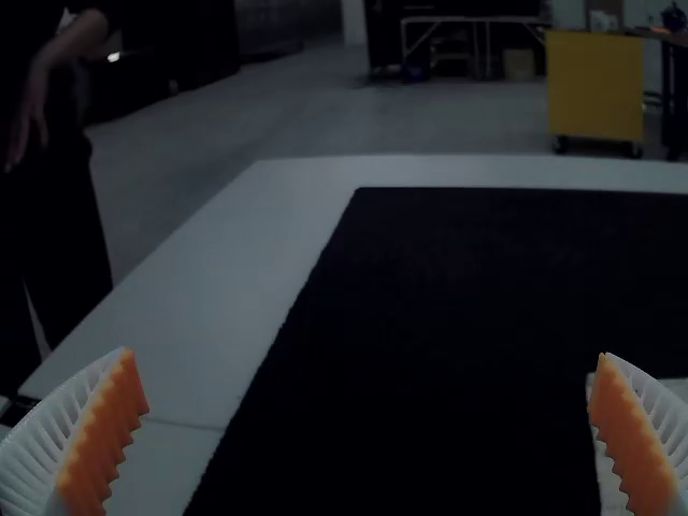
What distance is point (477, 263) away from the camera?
0.658m

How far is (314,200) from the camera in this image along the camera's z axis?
929mm

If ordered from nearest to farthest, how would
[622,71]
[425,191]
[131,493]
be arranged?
[131,493] → [425,191] → [622,71]

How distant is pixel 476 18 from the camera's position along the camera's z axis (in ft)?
21.779

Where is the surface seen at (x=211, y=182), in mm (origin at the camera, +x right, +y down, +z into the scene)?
(-1093, -593, 3916)

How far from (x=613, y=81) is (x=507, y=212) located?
3504mm

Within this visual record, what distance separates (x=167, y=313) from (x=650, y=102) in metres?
5.896

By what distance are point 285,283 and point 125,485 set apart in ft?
1.102

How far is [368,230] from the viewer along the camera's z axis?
0.772 metres

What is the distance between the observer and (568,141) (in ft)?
13.856

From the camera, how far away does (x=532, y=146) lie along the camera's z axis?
4.196m

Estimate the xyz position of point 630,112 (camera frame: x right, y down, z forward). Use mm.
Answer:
(1862, -1122, 3747)

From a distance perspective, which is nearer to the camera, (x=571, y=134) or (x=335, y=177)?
(x=335, y=177)

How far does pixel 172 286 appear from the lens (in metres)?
0.687

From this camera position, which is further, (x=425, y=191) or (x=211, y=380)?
(x=425, y=191)

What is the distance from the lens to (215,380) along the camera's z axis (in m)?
0.508

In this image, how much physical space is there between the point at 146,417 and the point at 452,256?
0.386 m
